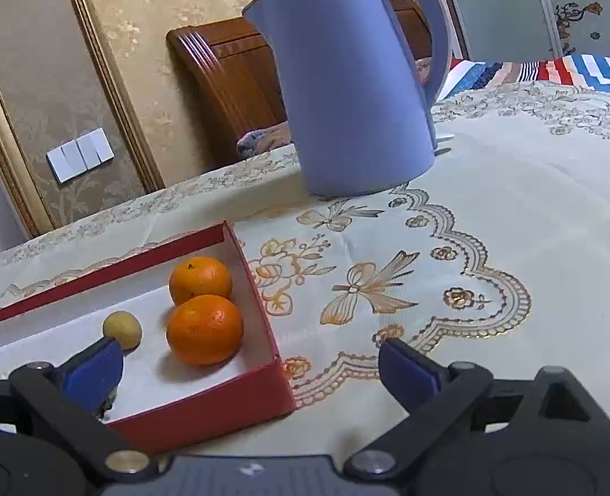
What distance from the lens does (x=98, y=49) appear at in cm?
94.6

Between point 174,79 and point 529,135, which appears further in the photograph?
point 174,79

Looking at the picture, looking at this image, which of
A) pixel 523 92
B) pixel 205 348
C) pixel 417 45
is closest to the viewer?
pixel 205 348

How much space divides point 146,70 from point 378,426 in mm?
1237

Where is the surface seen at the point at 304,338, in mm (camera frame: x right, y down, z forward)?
(0, 51, 236)

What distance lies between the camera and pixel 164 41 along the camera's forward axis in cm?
115.0

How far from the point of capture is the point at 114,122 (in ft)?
3.36

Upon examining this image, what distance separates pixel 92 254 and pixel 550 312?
49.1 centimetres

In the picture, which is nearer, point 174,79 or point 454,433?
point 454,433

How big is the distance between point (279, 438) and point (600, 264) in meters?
0.20

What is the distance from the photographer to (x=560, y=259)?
0.731 feet

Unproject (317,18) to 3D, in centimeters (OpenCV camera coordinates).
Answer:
(1.7, -21.1, 34.8)

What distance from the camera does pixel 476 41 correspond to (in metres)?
2.98

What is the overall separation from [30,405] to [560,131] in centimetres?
51.4

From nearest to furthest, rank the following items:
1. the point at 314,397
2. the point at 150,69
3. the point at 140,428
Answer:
the point at 140,428
the point at 314,397
the point at 150,69

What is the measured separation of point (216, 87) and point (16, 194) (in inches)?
25.98

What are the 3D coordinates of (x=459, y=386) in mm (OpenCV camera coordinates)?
(34, 30, 84)

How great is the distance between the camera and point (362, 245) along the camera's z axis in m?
0.31

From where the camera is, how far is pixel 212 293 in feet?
0.87

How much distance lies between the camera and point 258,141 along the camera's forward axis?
3.915 feet

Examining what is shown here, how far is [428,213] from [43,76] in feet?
3.32

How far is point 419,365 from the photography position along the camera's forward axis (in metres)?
0.11

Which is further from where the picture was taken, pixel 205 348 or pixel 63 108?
pixel 63 108
